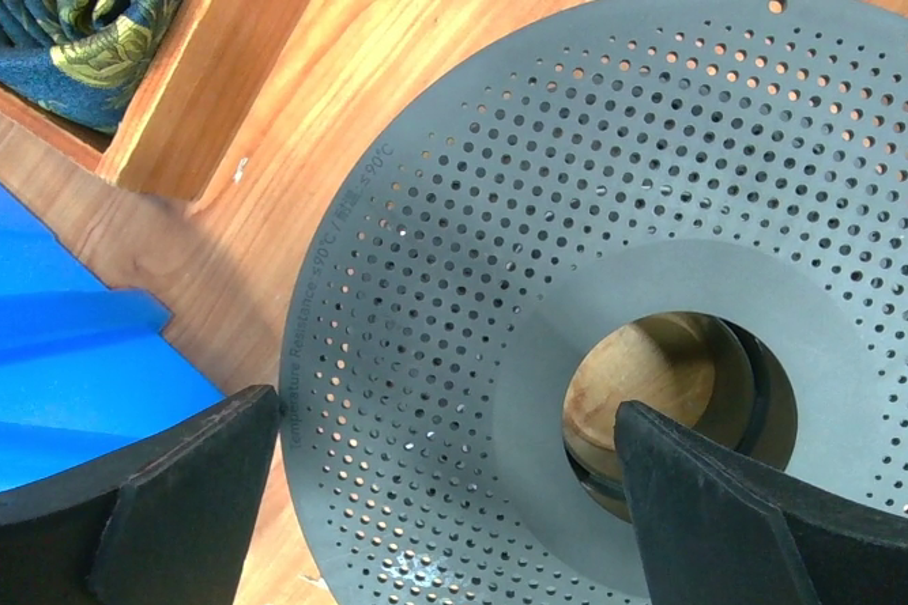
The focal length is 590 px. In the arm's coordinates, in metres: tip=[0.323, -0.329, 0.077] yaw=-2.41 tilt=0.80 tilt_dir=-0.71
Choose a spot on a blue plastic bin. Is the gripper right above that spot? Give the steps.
Blue plastic bin: pixel (26, 374)
Going straight down, the gripper lands at: (444, 405)
Offset right in the image ≈ -0.108 m
Offset up in the image ≈ 0.006 m
Image right, in the arm's axes = (cos(yaw), sin(yaw)) = (cos(-2.41), sin(-2.41)) = (-0.744, -0.668)
Image up, in the arm's axes = (-sin(yaw), cos(yaw)) = (0.668, -0.744)
Move = offset right × image right + offset up × image up = -0.108 × (-0.744, -0.668) + 0.006 × (0.668, -0.744) = (0.084, 0.068) m
Goal = tip + move = (0.323, -0.329) + (0.084, 0.068) = (0.407, -0.261) m
Length of the move = √(0.084² + 0.068²) = 0.108 m
Lined up (within 0.02 m)? 0.108 ≥ 0.02, so no
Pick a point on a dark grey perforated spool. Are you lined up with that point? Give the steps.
Dark grey perforated spool: pixel (688, 155)
Going straight down, the gripper lands at: (444, 405)
Offset right in the image ≈ 0.053 m
Offset up in the image ≈ 0.060 m
Image right, in the arm's axes = (cos(yaw), sin(yaw)) = (cos(-2.41), sin(-2.41)) = (-0.744, -0.668)
Image up, in the arm's axes = (-sin(yaw), cos(yaw)) = (0.668, -0.744)
Move = offset right × image right + offset up × image up = 0.053 × (-0.744, -0.668) + 0.060 × (0.668, -0.744) = (0.001, -0.080) m
Goal = tip + move = (0.323, -0.329) + (0.001, -0.080) = (0.324, -0.409) m
Length of the move = √(0.001² + (-0.080)²) = 0.080 m
Lined up (within 0.02 m)? 0.080 ≥ 0.02, so no
